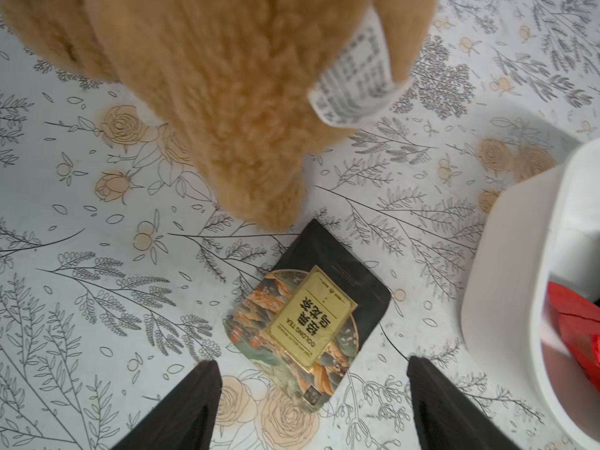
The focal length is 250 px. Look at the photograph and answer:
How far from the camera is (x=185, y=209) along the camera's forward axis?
0.558ft

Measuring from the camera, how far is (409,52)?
0.080 metres

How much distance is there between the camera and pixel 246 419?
0.156 metres

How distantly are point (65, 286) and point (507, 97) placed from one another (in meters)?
0.357

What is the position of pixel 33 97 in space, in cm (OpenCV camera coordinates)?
(-17.1, -7.7, 16.9)

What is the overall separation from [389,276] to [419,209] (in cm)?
5.4

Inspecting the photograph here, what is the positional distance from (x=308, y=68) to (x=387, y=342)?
16.7 centimetres

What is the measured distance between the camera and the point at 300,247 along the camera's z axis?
17.3 cm

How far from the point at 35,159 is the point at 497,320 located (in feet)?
0.961

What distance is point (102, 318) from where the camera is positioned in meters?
0.154

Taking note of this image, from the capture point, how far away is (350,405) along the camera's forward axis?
164 mm

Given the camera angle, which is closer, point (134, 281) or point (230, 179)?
point (230, 179)

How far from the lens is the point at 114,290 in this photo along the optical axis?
0.158 meters

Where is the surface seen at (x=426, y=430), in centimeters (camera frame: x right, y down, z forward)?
(4.1, 6.2, 8.0)

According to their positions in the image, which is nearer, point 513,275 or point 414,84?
point 513,275

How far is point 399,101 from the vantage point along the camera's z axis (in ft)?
0.668

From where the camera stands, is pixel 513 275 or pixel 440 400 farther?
pixel 513 275

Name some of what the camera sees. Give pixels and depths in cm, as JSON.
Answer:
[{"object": "brown plush toy", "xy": [225, 98], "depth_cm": 7.1}, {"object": "box wall", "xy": [506, 273], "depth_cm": 14.4}]
